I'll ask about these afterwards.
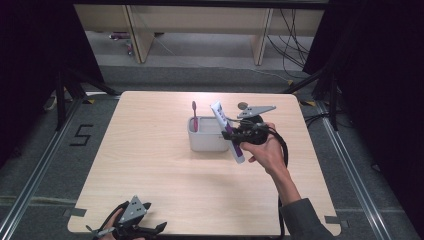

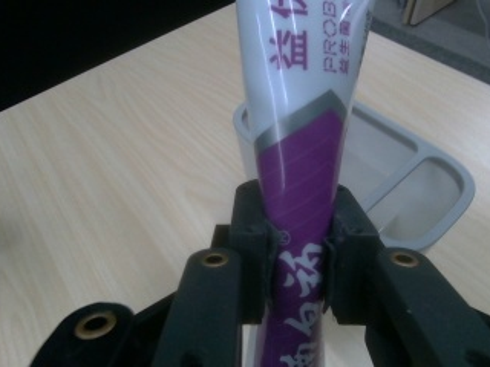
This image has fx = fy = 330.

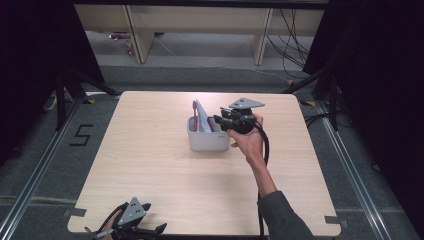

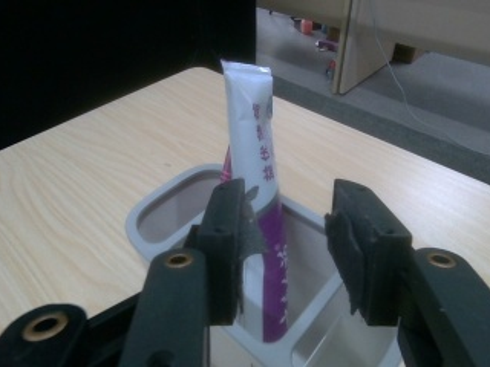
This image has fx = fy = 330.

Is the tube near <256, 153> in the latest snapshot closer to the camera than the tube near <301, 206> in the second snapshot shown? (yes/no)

no

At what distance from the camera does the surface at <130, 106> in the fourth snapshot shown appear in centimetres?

50.1 cm

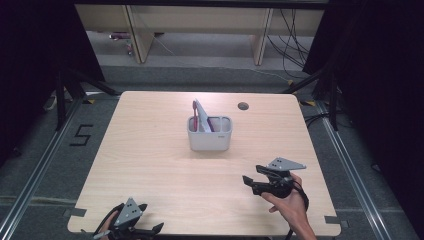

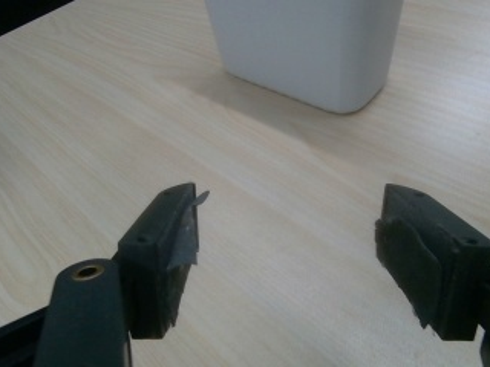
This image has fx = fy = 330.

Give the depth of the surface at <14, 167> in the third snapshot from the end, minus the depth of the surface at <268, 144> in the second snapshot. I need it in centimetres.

32.8 cm

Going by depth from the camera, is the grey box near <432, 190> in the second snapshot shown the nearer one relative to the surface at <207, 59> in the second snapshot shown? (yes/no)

yes

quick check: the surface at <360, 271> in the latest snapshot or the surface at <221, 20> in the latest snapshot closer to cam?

the surface at <360, 271> in the latest snapshot

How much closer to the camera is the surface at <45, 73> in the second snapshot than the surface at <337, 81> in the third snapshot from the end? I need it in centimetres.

112.3 cm

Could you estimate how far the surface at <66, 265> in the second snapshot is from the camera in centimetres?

30.7 cm

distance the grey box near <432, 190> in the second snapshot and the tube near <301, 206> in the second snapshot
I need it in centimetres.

16.0 cm

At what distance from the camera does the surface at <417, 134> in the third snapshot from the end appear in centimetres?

147.8 cm

